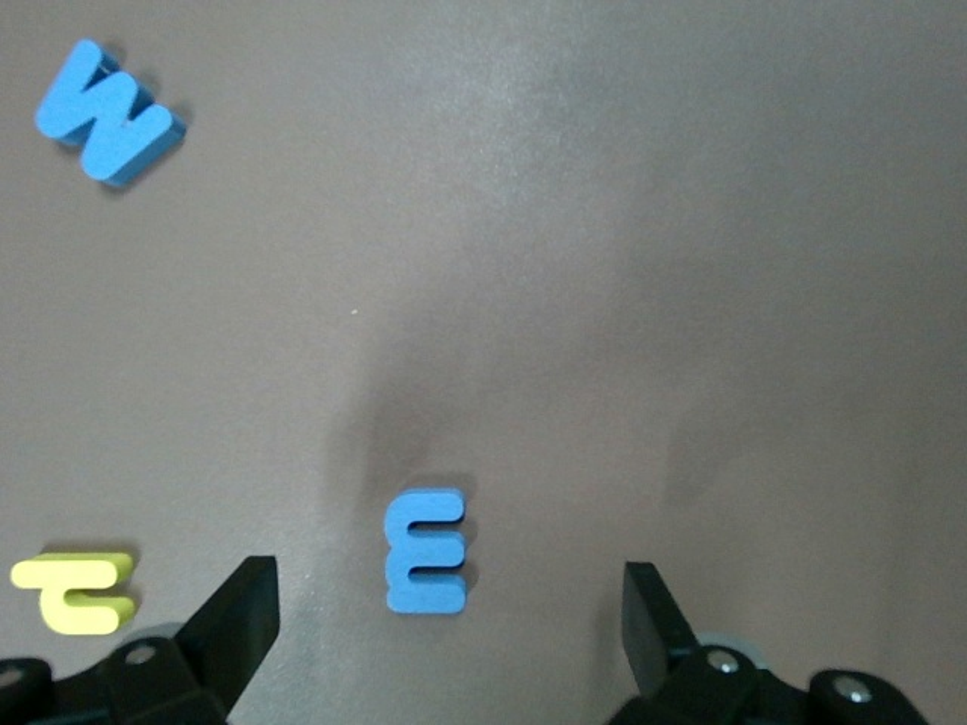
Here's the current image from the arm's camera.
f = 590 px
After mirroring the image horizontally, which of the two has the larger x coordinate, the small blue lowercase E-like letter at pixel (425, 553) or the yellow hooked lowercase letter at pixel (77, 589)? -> The yellow hooked lowercase letter
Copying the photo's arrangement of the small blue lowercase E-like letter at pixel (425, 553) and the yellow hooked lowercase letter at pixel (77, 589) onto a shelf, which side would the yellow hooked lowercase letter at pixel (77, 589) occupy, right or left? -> Left
